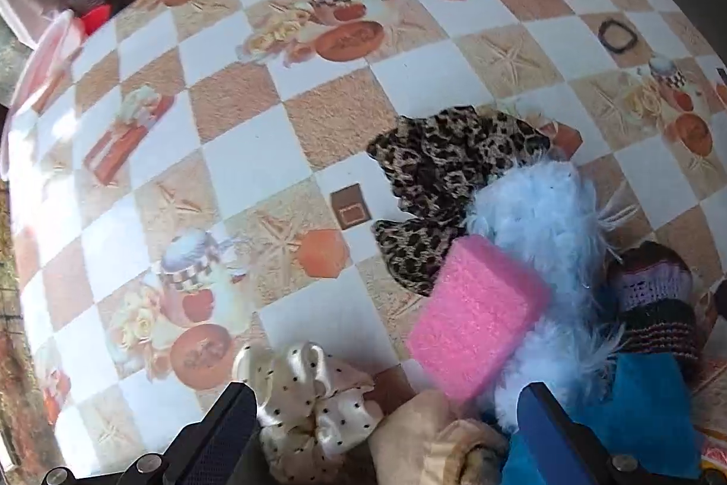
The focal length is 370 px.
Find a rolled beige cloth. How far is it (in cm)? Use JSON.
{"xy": [434, 457], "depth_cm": 14.5}
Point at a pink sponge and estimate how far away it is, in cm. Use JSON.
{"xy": [475, 315], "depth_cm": 14.9}
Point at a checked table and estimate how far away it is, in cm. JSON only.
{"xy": [253, 98], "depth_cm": 22.5}
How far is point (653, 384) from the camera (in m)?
0.10
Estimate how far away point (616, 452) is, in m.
0.10
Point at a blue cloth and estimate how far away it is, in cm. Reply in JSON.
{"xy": [647, 419], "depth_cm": 9.8}
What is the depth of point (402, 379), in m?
0.21
